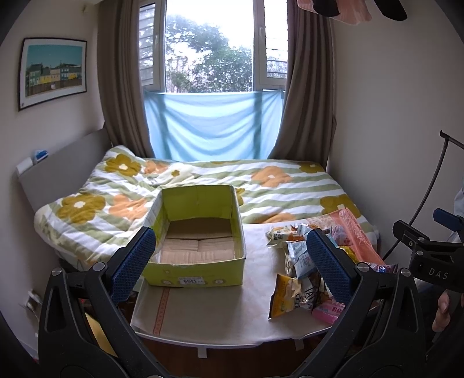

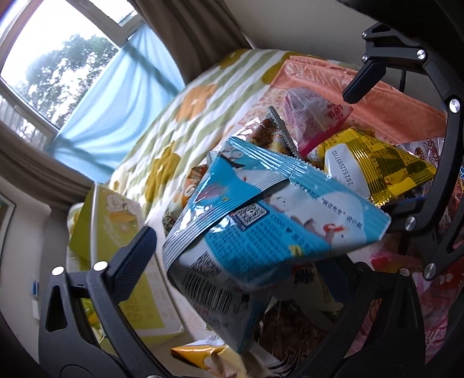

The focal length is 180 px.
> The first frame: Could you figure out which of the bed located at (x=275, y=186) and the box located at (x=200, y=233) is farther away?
the bed
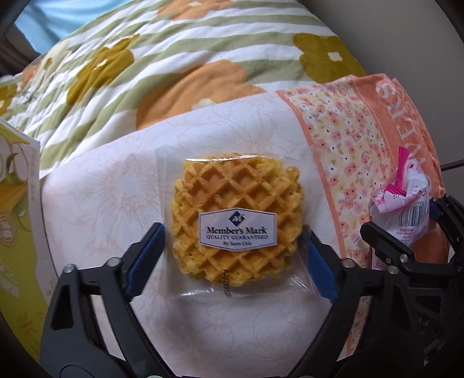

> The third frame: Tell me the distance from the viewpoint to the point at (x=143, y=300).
roughly 3.7 inches
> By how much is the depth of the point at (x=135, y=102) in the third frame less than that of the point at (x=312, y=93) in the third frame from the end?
38.6 inches
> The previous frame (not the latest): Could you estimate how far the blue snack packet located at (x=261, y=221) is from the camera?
roughly 2.9 inches
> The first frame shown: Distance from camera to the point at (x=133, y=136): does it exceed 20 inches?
yes
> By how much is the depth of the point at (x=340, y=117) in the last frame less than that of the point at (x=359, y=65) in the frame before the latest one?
14.8 inches
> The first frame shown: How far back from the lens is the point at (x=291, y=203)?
roughly 39.1 inches
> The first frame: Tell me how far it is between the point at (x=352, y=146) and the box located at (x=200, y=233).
roughly 48.9 inches
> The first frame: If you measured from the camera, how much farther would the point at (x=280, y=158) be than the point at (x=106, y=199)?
roughly 29.0 inches
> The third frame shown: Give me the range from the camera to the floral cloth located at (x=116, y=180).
roughly 4.4 inches
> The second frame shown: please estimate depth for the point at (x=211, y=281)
roughly 2.8 inches
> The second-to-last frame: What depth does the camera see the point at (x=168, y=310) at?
roughly 7.4 inches
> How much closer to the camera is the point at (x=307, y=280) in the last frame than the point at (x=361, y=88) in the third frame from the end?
31.7 inches
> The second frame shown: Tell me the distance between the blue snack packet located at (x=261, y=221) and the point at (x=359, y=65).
roughly 34.2 inches
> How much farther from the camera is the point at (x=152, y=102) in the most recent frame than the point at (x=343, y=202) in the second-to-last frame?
10.2 inches
